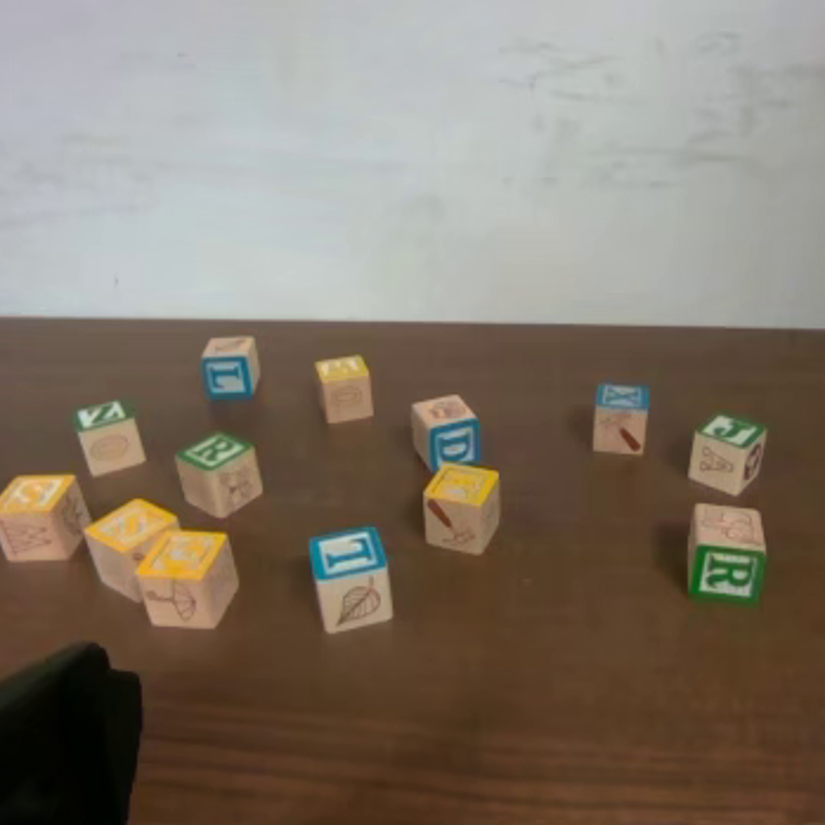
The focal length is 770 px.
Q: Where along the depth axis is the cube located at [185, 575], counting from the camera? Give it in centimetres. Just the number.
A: 32.3
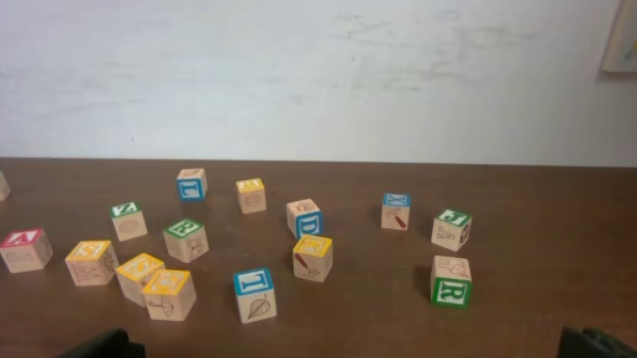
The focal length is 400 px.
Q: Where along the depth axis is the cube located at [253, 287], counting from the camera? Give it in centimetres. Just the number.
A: 32.7
